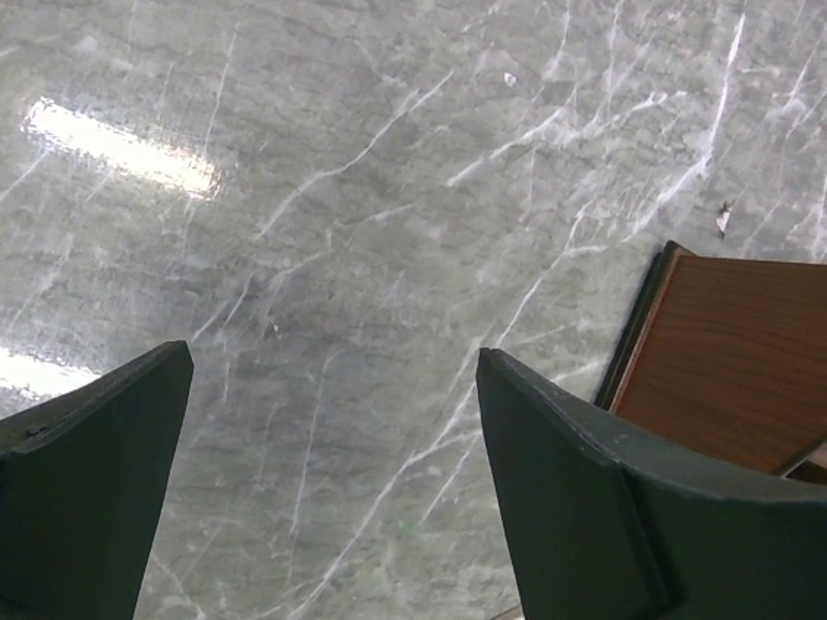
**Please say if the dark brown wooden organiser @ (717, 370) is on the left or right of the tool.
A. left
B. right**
B.

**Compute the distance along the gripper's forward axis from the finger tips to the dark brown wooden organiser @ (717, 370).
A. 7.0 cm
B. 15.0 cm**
A.

